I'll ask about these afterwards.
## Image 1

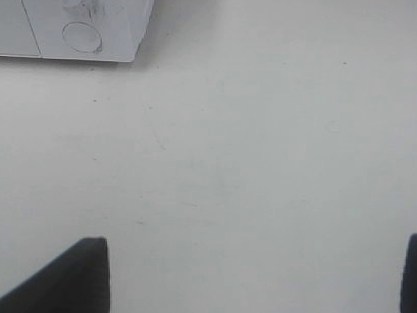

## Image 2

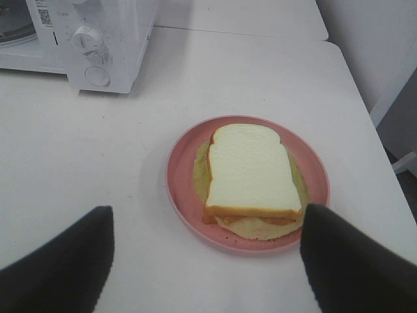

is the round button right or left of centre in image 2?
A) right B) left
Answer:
B
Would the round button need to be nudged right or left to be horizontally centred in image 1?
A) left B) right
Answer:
B
